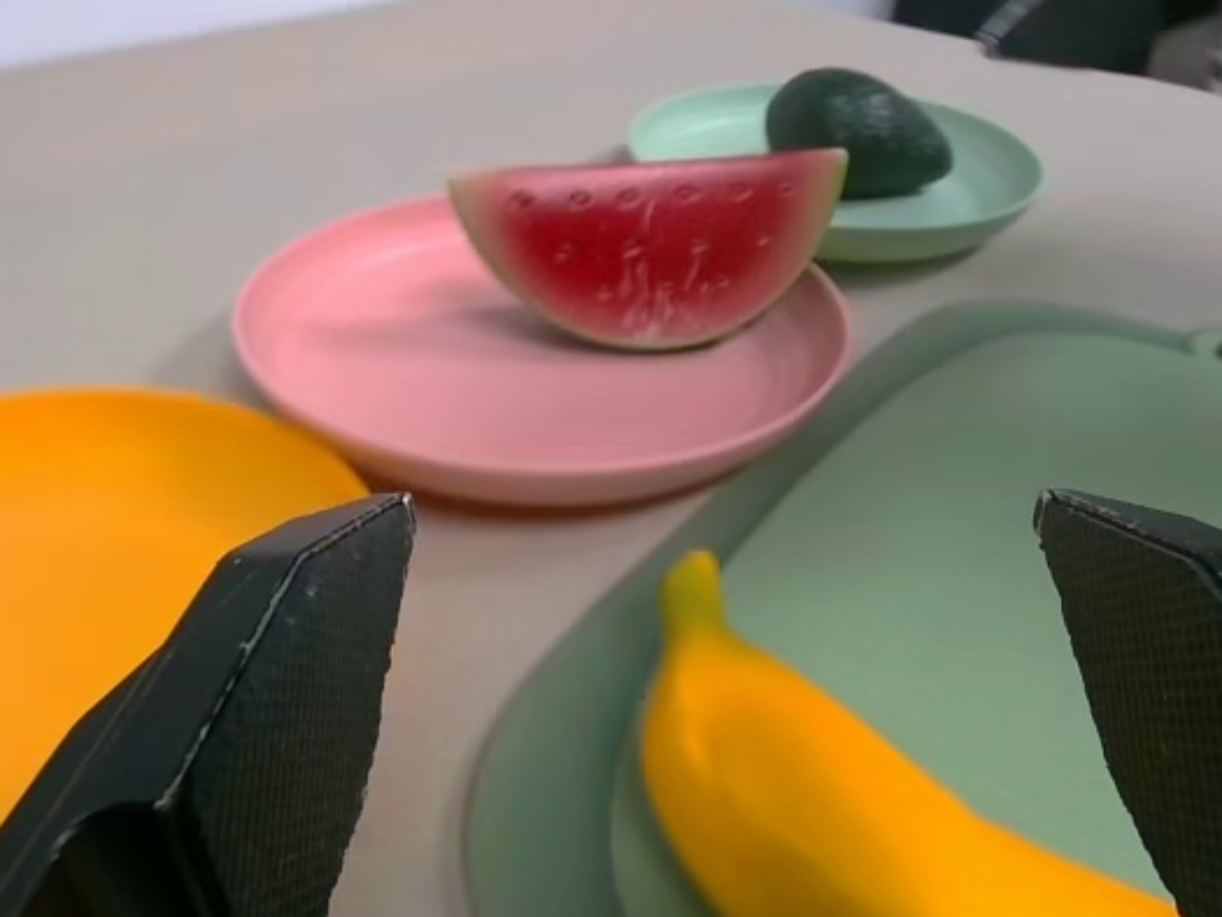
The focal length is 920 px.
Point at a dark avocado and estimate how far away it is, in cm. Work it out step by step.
Position in the image: (853, 131)
Endpoints: (783, 84), (929, 184)
Apparent size = √((929 − 783)² + (184 − 84)²) = 177 px
Physical size ≈ 7.8 cm
Depth = focal length × physical size / apparent size = 920 × 7.8 / 177 = 40.5 cm
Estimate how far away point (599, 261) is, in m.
0.28
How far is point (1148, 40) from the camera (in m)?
0.22
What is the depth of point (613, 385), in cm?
29.5
